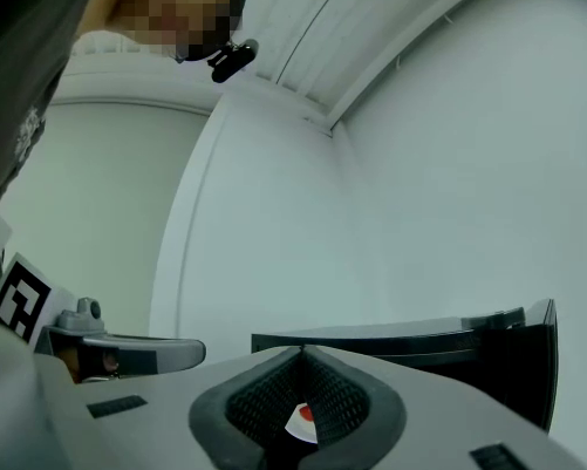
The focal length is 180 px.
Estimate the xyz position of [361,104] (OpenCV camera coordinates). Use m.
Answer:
(0.568, -1.161, 1.353)

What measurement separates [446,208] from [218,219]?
107.0 cm

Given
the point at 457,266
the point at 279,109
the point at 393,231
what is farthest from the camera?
the point at 279,109

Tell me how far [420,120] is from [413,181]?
16.45 inches

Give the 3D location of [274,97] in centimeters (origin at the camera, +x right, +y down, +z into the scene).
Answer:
(-17.6, -120.9, 140.1)

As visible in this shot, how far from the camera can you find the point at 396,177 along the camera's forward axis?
960 millimetres

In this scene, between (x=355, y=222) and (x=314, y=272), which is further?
(x=355, y=222)

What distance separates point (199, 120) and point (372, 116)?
134.5 centimetres

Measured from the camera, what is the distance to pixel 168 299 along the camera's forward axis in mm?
578

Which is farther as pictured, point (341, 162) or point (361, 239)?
point (341, 162)

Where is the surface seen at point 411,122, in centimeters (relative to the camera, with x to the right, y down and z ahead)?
(71.7, -73.1, 90.8)

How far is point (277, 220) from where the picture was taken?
3.053 feet

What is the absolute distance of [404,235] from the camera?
0.851 meters

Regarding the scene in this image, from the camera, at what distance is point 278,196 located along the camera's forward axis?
39.23 inches

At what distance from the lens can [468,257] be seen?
55.6 centimetres

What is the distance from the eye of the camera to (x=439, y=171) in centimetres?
73.1

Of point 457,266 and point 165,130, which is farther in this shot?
point 165,130

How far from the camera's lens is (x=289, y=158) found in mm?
1161

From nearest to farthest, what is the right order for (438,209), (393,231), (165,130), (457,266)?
(457,266)
(438,209)
(393,231)
(165,130)

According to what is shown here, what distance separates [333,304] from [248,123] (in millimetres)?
1266

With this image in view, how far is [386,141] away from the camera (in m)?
1.072

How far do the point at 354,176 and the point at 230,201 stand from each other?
2.846 ft

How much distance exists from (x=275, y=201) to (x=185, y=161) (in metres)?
0.709
